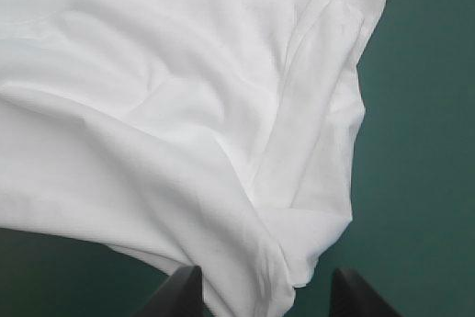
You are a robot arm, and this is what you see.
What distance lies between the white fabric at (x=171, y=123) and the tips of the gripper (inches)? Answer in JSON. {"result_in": 9.0}
